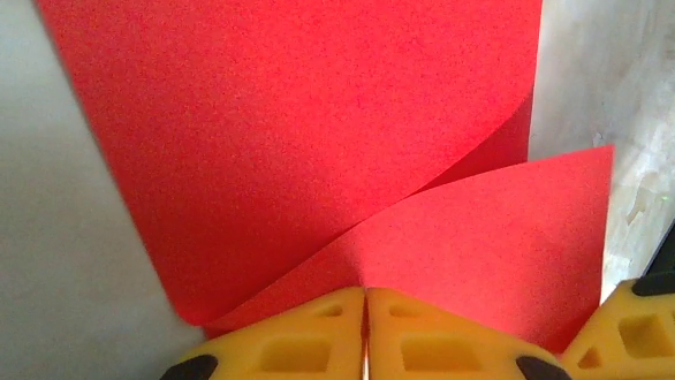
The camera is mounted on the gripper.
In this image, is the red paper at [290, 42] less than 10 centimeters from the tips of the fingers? yes
